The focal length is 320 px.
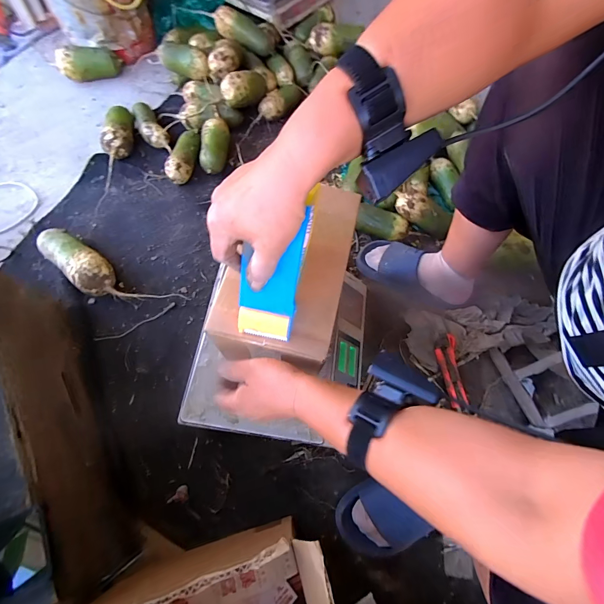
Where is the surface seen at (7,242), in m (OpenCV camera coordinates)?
(-0.675, -0.135, 0.739)

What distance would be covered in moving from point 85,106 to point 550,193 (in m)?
1.15

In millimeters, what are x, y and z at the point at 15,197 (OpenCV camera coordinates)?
(-699, -255, 787)

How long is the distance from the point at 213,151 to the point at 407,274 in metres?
0.55

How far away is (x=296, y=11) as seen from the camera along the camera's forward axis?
1.03 meters

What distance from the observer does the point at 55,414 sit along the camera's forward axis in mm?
501

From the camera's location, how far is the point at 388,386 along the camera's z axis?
1.046ft

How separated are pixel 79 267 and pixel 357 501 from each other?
680 millimetres

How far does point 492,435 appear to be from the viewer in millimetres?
261

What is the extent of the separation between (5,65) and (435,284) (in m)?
1.37

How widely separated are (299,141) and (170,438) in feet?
1.85

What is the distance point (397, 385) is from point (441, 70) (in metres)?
0.26

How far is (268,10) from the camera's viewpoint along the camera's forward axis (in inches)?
39.46

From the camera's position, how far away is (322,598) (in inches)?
13.56

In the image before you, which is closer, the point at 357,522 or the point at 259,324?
the point at 259,324

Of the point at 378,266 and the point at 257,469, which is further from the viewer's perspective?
the point at 378,266

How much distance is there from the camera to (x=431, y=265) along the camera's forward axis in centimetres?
66.3

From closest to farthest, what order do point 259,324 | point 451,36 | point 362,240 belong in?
point 451,36
point 259,324
point 362,240

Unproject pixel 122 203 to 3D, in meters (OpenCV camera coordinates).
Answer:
(-0.443, -0.243, 0.798)

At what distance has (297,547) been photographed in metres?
0.38

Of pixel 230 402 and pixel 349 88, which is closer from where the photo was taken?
pixel 349 88

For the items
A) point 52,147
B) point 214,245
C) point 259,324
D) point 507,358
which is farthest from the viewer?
point 52,147

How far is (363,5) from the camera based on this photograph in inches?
44.05
